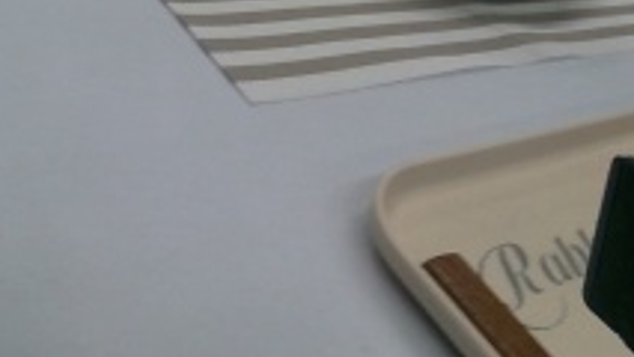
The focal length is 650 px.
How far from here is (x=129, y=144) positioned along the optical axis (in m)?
0.221

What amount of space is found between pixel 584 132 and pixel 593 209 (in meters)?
0.045

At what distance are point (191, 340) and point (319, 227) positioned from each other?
6.5 centimetres

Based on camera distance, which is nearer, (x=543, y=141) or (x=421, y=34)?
(x=543, y=141)

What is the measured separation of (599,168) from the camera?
0.298 meters

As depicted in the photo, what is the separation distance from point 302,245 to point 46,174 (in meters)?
0.086

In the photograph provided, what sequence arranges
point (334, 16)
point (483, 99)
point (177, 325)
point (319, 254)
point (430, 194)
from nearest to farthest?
1. point (177, 325)
2. point (319, 254)
3. point (430, 194)
4. point (483, 99)
5. point (334, 16)

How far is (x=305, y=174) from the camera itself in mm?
239

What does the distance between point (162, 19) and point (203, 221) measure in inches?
5.10

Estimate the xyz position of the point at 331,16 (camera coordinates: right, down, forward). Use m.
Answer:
(0.007, -0.085, 0.344)

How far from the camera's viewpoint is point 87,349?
15.9cm

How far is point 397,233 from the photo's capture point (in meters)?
0.225

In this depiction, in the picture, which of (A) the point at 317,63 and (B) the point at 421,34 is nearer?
(A) the point at 317,63

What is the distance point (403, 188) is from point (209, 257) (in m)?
0.078

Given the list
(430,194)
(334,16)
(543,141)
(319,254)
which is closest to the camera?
(319,254)

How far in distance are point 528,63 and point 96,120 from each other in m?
0.240

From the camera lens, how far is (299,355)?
180 mm

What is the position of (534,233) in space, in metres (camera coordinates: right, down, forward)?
(0.076, 0.020, 0.250)

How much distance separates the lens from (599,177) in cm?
29.3

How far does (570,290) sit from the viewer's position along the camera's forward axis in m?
0.233

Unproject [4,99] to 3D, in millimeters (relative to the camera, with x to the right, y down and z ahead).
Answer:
(-113, -29, 218)

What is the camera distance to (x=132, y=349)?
0.163 m
